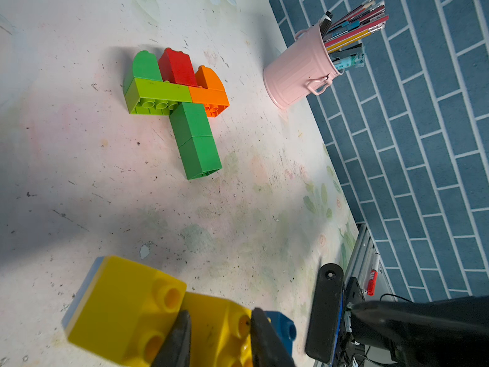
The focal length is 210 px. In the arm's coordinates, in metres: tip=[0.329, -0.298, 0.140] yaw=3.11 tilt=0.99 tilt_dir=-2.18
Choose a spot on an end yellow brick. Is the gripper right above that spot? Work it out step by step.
End yellow brick: at (212, 336)
Spot straight below the gripper: (220, 312)
Error right in the picture ≈ -0.011 m
Error up in the picture ≈ -0.005 m
Picture right, in the arm's axes = (cos(yaw), sin(yaw)) = (cos(3.11), sin(3.11)) = (-1.000, 0.032)
Picture up, in the arm's axes = (-sin(yaw), cos(yaw)) = (-0.032, -1.000)
Move = error right · picture right + error up · picture up = -0.011 · (-1.000, 0.032) + (-0.005) · (-0.032, -1.000) = (0.011, 0.005) m
Target = tip + move = (0.329, -0.298) + (0.011, 0.005) = (0.340, -0.293) m
Distance to move = √(0.011² + 0.005²) = 0.012 m
Lined up (within 0.02 m)? 0.012 < 0.02, so yes
